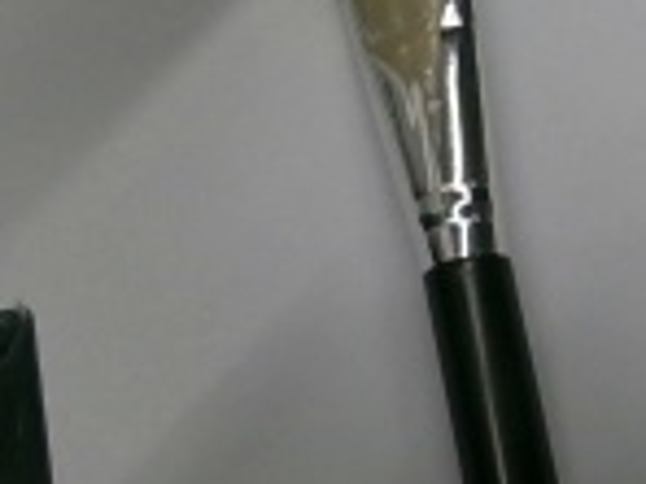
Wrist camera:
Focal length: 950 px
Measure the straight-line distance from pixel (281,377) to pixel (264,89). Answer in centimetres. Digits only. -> 4.3
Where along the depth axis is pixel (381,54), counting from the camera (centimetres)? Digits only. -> 13.7
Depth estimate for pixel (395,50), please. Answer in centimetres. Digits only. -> 13.6
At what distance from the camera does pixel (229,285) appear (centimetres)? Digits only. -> 13.6
